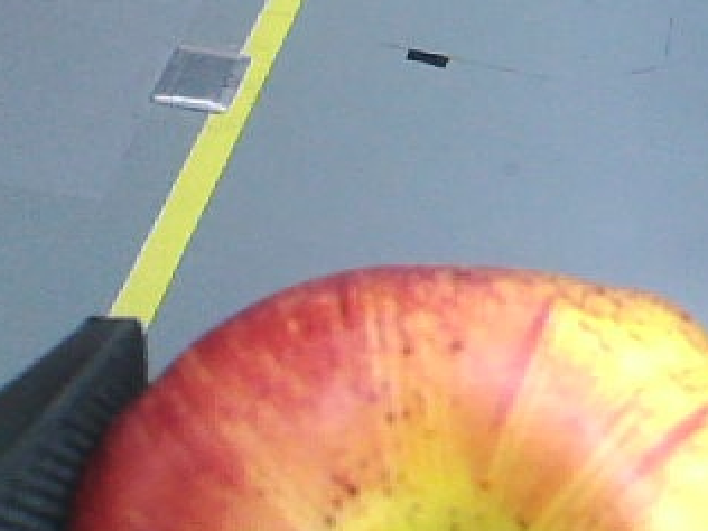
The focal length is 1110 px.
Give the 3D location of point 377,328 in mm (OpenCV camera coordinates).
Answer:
(2, 6, 107)

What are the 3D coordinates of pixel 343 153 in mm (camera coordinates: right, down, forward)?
(-15, -156, 1548)

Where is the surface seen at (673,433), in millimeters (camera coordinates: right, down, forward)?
(29, 15, 102)

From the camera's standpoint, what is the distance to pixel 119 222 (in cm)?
151.1

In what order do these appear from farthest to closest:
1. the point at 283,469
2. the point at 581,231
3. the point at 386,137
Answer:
the point at 386,137 > the point at 581,231 > the point at 283,469

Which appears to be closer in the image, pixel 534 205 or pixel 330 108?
pixel 534 205

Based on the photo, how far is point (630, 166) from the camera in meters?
1.498

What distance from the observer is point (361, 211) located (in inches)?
58.71

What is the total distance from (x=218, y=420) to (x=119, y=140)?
5.026ft

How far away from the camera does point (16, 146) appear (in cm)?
159.6

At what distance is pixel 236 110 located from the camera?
1.607 metres

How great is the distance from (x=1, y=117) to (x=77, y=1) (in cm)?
24.6

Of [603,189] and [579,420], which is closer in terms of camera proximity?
[579,420]

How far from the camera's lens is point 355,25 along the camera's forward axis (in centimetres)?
168.6

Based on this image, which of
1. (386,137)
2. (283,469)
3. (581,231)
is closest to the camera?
(283,469)

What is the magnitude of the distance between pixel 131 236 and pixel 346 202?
0.932ft

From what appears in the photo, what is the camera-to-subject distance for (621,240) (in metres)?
1.435

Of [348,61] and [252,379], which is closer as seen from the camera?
[252,379]

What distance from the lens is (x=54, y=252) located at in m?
1.495

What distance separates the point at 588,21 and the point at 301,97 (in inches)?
18.03

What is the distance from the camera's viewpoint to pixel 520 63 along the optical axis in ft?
5.306

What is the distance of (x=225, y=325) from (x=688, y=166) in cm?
146.1
